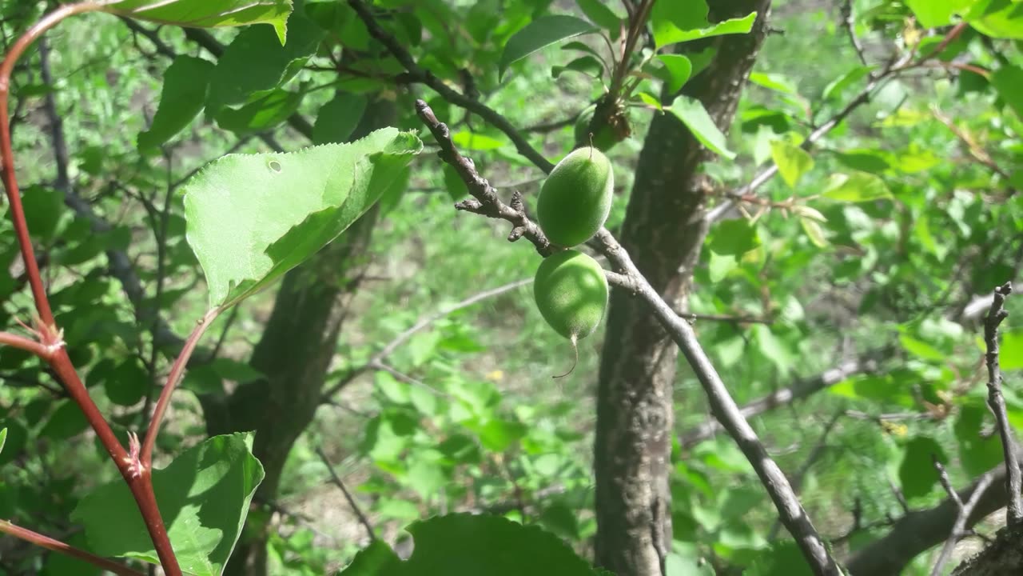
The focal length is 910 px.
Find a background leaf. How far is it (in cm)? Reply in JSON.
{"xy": [284, 206], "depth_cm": 23.7}
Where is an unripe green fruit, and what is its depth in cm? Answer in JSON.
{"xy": [576, 197], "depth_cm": 25.6}
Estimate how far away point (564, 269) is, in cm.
25.0
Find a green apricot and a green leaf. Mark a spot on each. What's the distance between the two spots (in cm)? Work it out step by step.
Green apricot: at (571, 295), depth ≈ 24.9 cm
Green leaf: at (474, 550), depth ≈ 23.4 cm
Offset in the image plane ≈ 7.1 cm
Depth offset = 24.9 − 23.4 = 1.5 cm
Distance = √(offset in the image plane² + depth offset²) = √(7.1² + 1.5²) = 7.3 cm
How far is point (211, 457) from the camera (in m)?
0.25
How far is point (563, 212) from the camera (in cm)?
25.7
